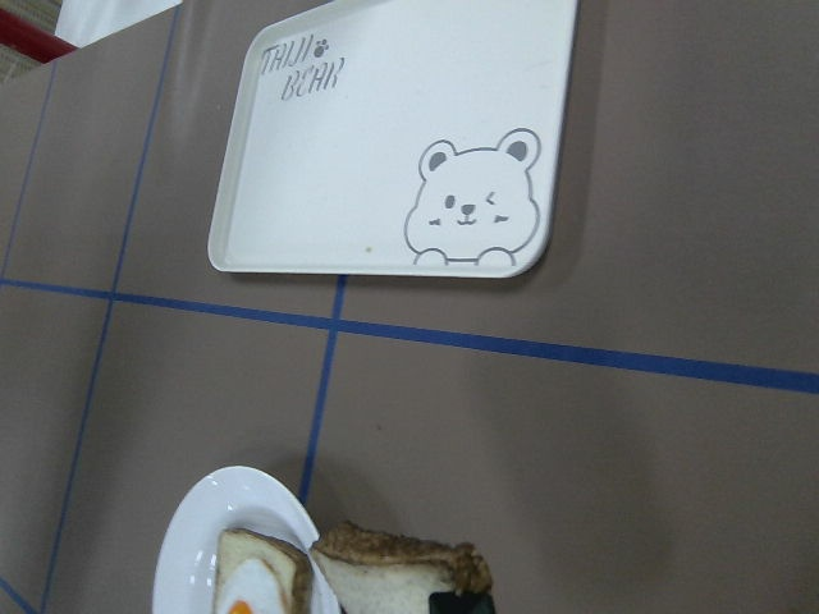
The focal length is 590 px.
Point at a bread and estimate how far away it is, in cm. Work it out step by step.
Pixel: (379, 572)
Edges: (320, 567), (488, 567)
Size in pixels = 488 − 320 = 168 px
Real size ≈ 4.7 cm
Distance = focal length × real size / size in pixels = 590 × 4.7 / 168 = 16.5 cm
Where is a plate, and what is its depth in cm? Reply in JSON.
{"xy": [397, 127], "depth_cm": 50.3}
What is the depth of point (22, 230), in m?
0.990
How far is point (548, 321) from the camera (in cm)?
38.8
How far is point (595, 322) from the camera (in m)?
0.369
